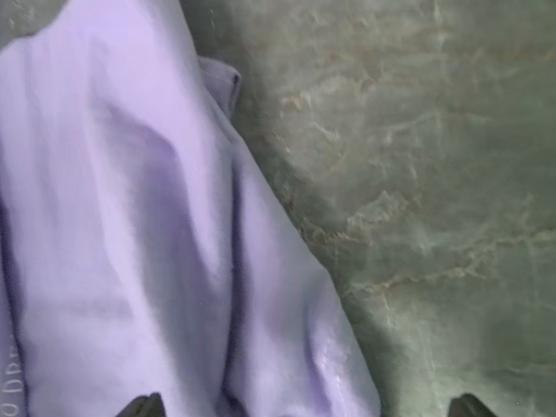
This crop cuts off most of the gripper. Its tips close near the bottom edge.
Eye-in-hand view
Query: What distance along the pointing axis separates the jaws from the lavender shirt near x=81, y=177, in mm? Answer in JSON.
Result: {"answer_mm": 106}
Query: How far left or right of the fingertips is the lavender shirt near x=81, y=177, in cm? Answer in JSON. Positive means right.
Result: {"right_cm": -11.5}
